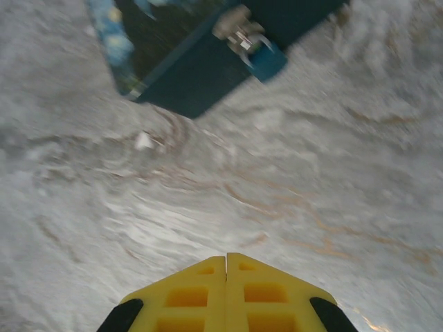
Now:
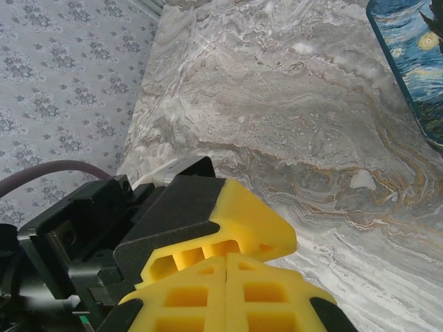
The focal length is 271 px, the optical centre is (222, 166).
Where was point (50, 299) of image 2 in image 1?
out of view
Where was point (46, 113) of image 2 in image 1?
out of view
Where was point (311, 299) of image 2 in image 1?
on the gripper
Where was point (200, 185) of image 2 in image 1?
moved
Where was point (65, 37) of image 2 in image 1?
out of view
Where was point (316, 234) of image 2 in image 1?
[121, 197]
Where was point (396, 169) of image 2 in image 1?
[161, 126]
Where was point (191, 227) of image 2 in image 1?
moved
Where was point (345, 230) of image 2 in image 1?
[138, 187]
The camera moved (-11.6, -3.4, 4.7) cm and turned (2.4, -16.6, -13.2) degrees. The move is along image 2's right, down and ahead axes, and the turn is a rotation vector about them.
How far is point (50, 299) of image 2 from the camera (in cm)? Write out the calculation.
Match in image 1: out of view, so can't triangulate
Estimated depth ≈ 12.1 cm
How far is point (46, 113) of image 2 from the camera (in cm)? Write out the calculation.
Match in image 1: out of view, so can't triangulate
Estimated depth ≈ 57.2 cm
